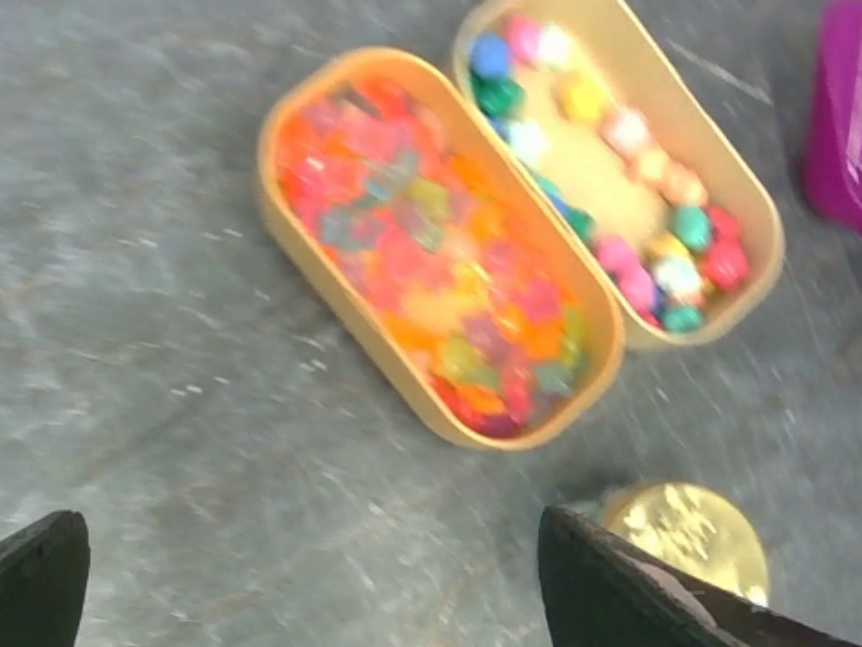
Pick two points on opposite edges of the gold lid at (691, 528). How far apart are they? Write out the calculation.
Actual size ≈ 7.3 cm
Edge pixels: (621, 493), (766, 566)
Size in pixels = √((766 - 621)² + (566 - 493)²) = 162 px
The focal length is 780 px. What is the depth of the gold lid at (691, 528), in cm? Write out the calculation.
Distance = focal length × actual size / size in pixels = 780 × 7.3 / 162 = 35.1 cm
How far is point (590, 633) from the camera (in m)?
0.12
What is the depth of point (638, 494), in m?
0.34
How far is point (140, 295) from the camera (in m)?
0.36
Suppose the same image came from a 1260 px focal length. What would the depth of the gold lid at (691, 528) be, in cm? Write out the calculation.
Distance = focal length × actual size / size in pixels = 1260 × 7.3 / 162 = 56.8 cm
